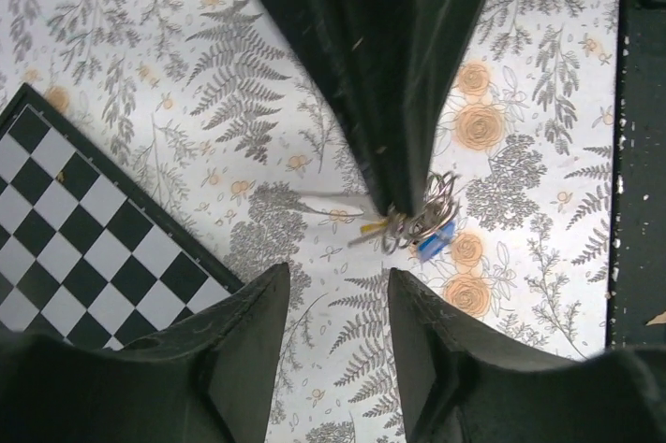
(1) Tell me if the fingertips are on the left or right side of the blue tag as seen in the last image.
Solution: left
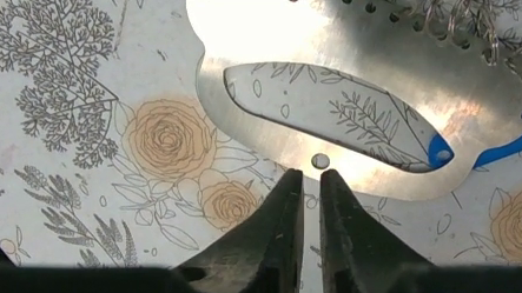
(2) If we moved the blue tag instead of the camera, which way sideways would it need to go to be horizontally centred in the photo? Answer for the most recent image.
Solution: left
